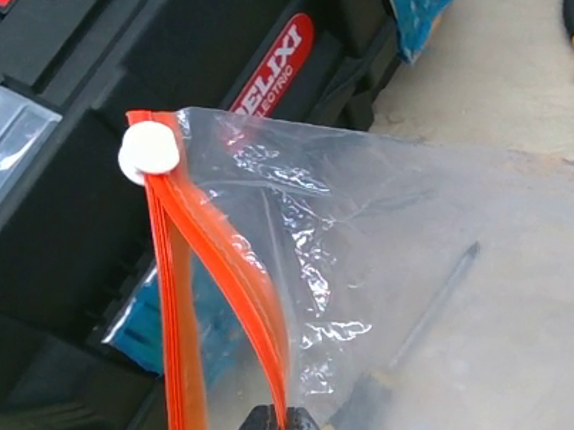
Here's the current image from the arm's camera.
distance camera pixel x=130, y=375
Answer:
It's 10.4 inches away.
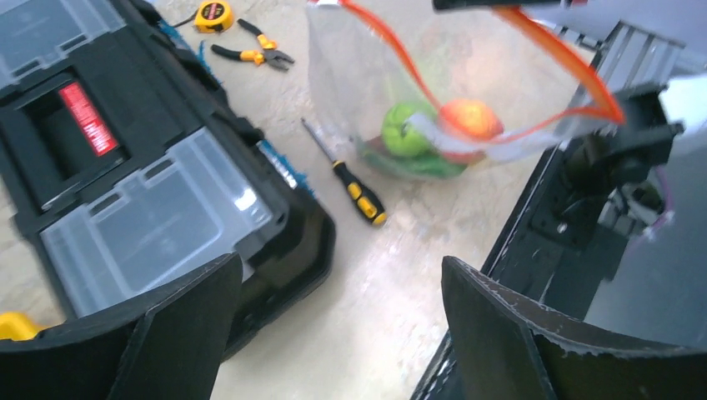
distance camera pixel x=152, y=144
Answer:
It's 11.3 inches away.
